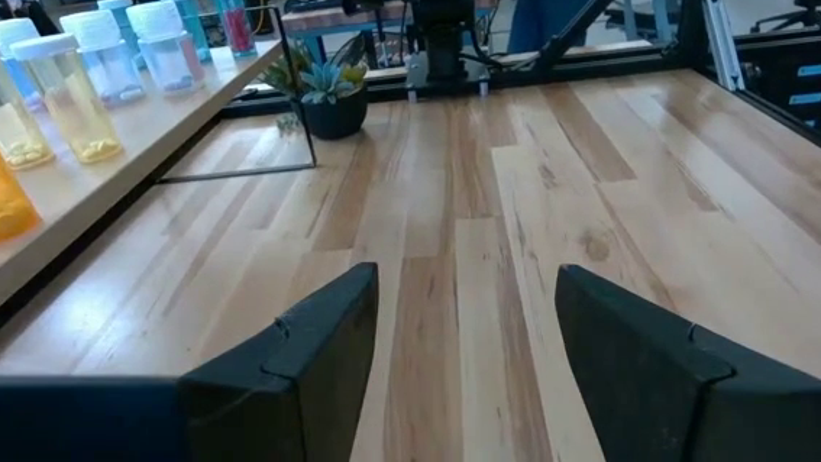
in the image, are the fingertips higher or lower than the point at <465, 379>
Higher

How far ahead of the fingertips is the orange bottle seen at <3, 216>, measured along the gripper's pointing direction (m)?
0.076m

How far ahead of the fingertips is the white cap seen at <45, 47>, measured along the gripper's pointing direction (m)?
0.150m

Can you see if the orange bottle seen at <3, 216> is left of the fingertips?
Yes

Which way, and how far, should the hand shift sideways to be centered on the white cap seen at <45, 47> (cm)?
20.6cm left

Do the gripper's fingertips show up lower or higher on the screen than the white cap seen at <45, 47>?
Lower

